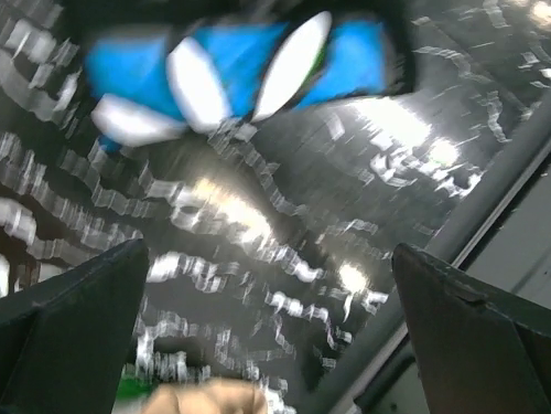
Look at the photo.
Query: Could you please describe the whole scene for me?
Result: A glossy, dark marbled surface with pale streaks and bright reflections fills most of the blurry view, with a grey edge running along the right. A blue object with black and white parts is near the top, and something skin-toned beside a patch of green is at the bottom. Dark gripper fingers reach in from the left and right.
Query: Is the spot @ (241, 73) less than 0.44 m from the camera? Reply YES or NO.
Result: YES
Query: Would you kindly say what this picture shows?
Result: It shows a blurry view of a shiny dark surface with white veining, with a blue, black and white object at the top and dark gripper fingers at the sides.
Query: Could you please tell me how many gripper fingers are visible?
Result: Two gripper fingers
Query: What distance separates the marbled table @ (385, 128) from the camera?
Result: 0.336 m
Query: Range to the spot at pixel (193, 106)?
Result: 0.288 m
